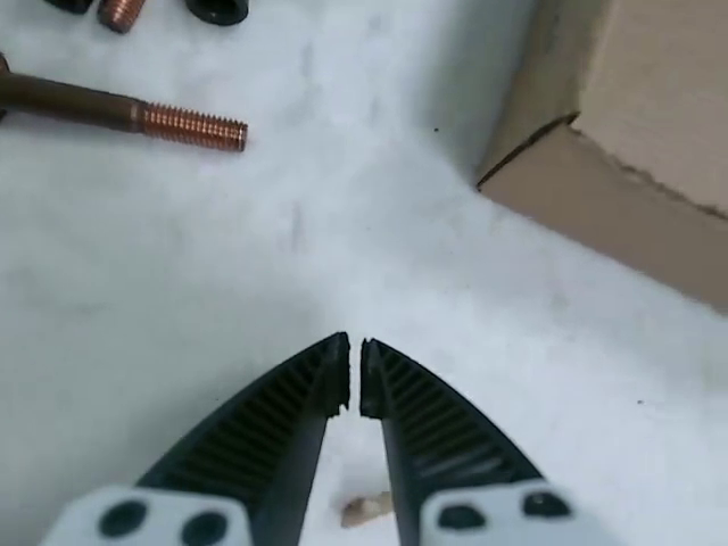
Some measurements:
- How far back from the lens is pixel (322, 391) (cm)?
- about 11.8 centimeters
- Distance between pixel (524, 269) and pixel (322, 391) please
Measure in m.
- about 0.079 meters
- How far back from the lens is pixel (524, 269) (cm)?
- about 16.1 centimeters
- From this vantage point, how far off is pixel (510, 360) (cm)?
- about 15.6 centimeters
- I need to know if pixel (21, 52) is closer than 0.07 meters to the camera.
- no
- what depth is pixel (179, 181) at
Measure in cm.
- about 14.5 centimeters
